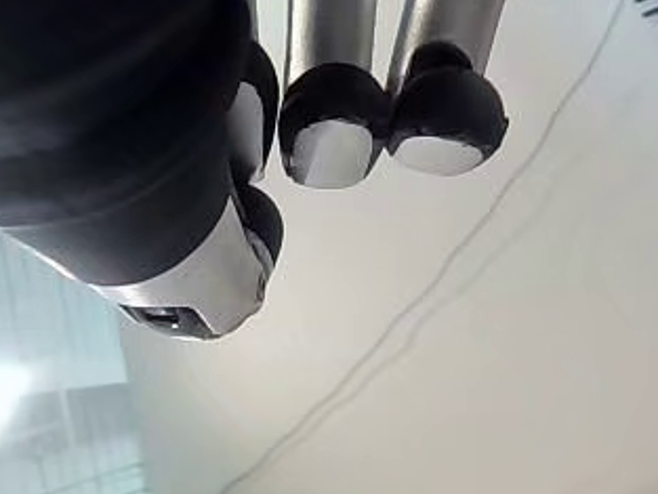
Work out how far the point at (x=436, y=160) is from the camera's viewpoint. [centimeters] It's roughly 13.8 centimetres from the lens.
depth from camera for the point at (x=581, y=343)
[centimeters] 109.3 centimetres, roughly.
depth from camera for the point at (x=629, y=93)
[centimeters] 113.2 centimetres, roughly.
State how much farther from the camera the point at (x=612, y=194) is than the point at (x=318, y=3). [centimeters] Approximately 98.6 centimetres.
Can you tell how far the point at (x=429, y=276) is from the camera? [centimeters] I'd say 117.4 centimetres.
I'd like the distance from the camera to the point at (x=429, y=62). [centimeters] Roughly 13.6 centimetres from the viewpoint.
Straight-line distance, the point at (x=581, y=343) to the point at (x=436, y=160)? [centimeters] 103.9 centimetres or so.
